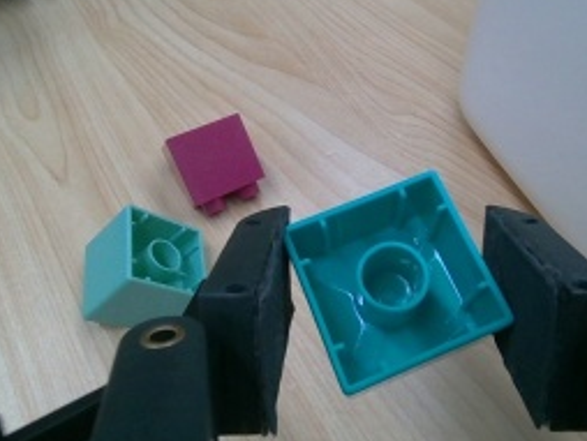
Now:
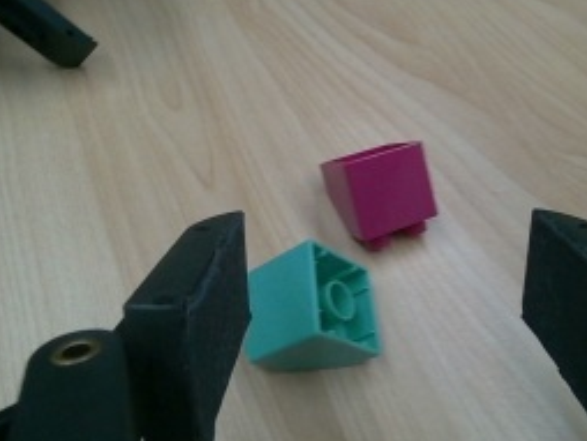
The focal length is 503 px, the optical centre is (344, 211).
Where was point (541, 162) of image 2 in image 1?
[372, 124]
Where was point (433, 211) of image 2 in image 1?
[261, 173]
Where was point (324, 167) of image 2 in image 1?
[164, 149]
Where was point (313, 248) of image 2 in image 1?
[131, 212]
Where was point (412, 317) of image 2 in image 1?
hidden
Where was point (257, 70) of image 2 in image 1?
[112, 76]
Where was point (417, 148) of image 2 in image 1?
[236, 118]
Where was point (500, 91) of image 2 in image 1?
[338, 69]
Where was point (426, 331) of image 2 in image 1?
hidden
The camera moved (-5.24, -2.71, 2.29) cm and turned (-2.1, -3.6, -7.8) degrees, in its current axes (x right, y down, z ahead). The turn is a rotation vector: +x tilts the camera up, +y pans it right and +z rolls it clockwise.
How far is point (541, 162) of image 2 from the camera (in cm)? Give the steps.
Match in image 1: (372, 124)
Lens distortion: small
Without the rotation = (372, 124) rotated by (2.1, 3.6, 7.8) degrees = (417, 111)
Parallax in x = 417 - 541 = -124 px
Pixels from centre = 417 - 344 = 73 px
Depth = (focal length * move right - pixels from centre * move ahead) / parallax = (503 * (-5.24) - 73 * 2.29) / (-124) = (-2635.72 - 167.17) / (-124) = -2802.89 / (-124) = 22.6 cm
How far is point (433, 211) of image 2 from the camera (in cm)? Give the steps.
Match in image 1: (261, 173)
Lens distortion: small
Without the rotation = (261, 173) rotated by (2.1, 3.6, 7.8) degrees = (300, 146)
Parallax in x = 300 - 433 = -133 px
Pixels from centre = 300 - 344 = -44 px
Depth = (focal length * move right - pixels from centre * move ahead) / parallax = (503 * (-5.24) - (-44) * 2.29) / (-133) = (-2635.72 - (-100.76)) / (-133) = -2534.96 / (-133) = 19.1 cm
